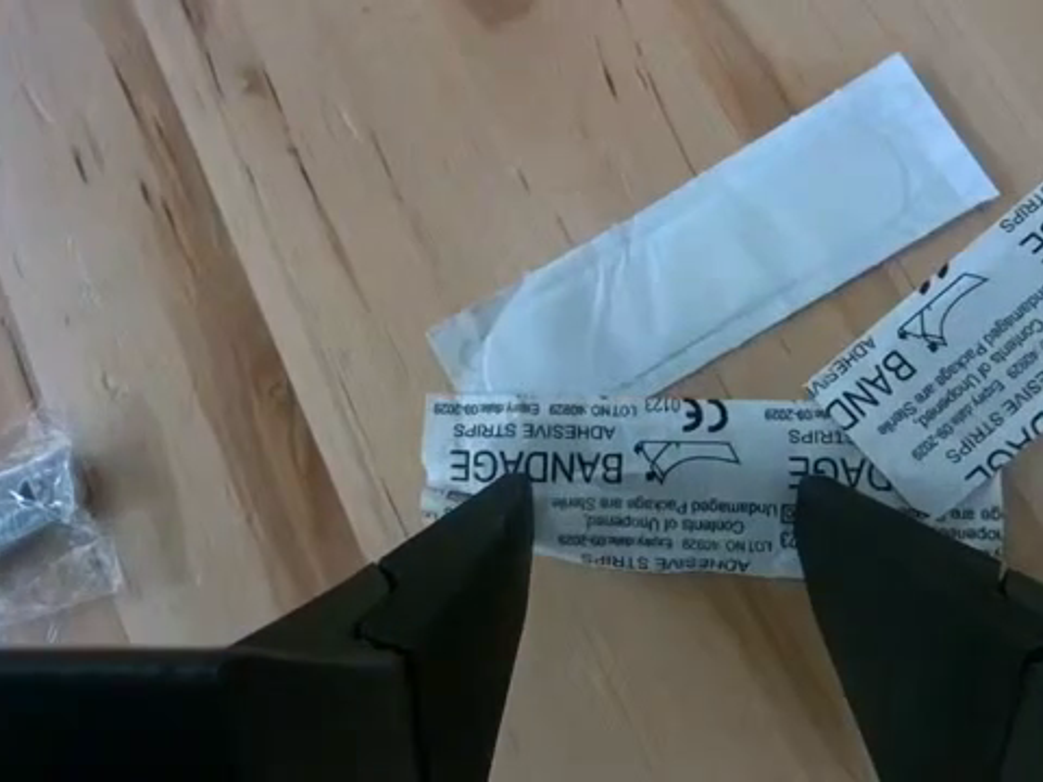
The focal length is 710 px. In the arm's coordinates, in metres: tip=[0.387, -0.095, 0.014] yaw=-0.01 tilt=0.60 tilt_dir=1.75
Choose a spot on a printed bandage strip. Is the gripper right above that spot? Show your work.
Printed bandage strip: at (709, 487)
Spot straight below the gripper: (669, 520)
Offset right in the picture ~ 0.006 m
Offset up in the picture ~ 0.005 m
Picture right, in the arm's axes = (cos(yaw), sin(yaw)) = (cos(-0.01), sin(-0.01)) = (1.000, -0.010)
Picture up, in the arm's axes = (-sin(yaw), cos(yaw)) = (0.010, 1.000)
Move = offset right * picture right + offset up * picture up = 0.006 * (1.000, -0.010) + 0.005 * (0.010, 1.000) = (0.006, 0.005) m
New position = tip + move = (0.387, -0.095) + (0.006, 0.005) = (0.393, -0.090) m
Length of the move = sqrt(0.006**2 + 0.005**2) = 0.008 m
Lined up (within 0.02 m)? 0.008 < 0.02, so yes
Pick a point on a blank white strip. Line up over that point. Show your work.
Blank white strip: at (720, 218)
Spot straight below the gripper: (669, 520)
Offset right in the picture ~ 0.010 m
Offset up in the picture ~ 0.049 m
Picture right, in the arm's axes = (cos(yaw), sin(yaw)) = (cos(-0.01), sin(-0.01)) = (1.000, -0.010)
Picture up, in the arm's axes = (-sin(yaw), cos(yaw)) = (0.010, 1.000)
Move = offset right * picture right + offset up * picture up = 0.010 * (1.000, -0.010) + 0.049 * (0.010, 1.000) = (0.010, 0.049) m
New position = tip + move = (0.387, -0.095) + (0.010, 0.049) = (0.397, -0.046) m
Length of the move = sqrt(0.010**2 + 0.049**2) = 0.050 m
Lined up before the move (within 0.02 m)? 0.050 >= 0.02, so no
